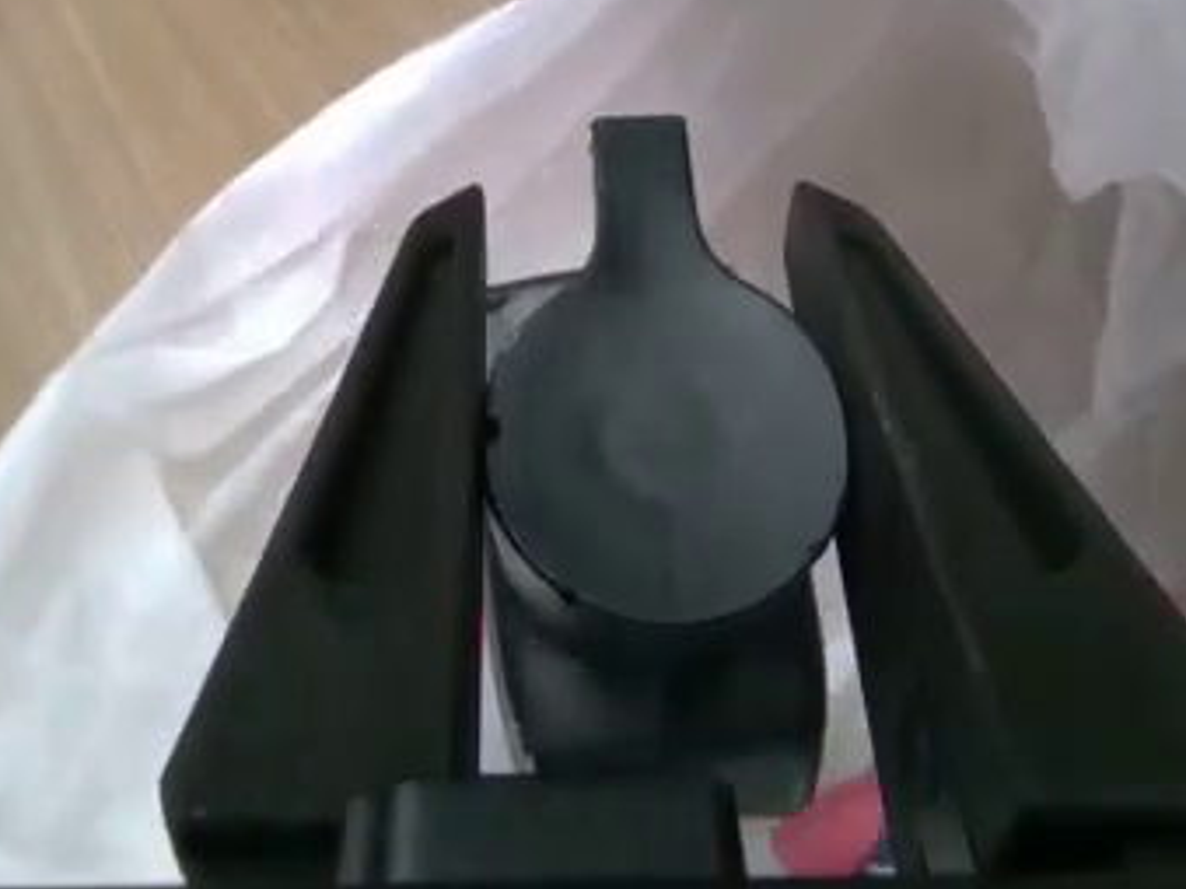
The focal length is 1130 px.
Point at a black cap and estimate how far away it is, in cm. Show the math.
Pixel: (669, 453)
Edge pixels: (487, 474), (777, 304)
Apparent span = sqrt((777 - 487)^2 + (474 - 304)^2) = 336 px
Actual span ≈ 2.8 cm
Depth = focal length * actual span / apparent span = 1130 * 2.8 / 336 = 9.4 cm
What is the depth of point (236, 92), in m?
0.401
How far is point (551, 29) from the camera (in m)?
0.228
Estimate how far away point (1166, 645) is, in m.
0.072
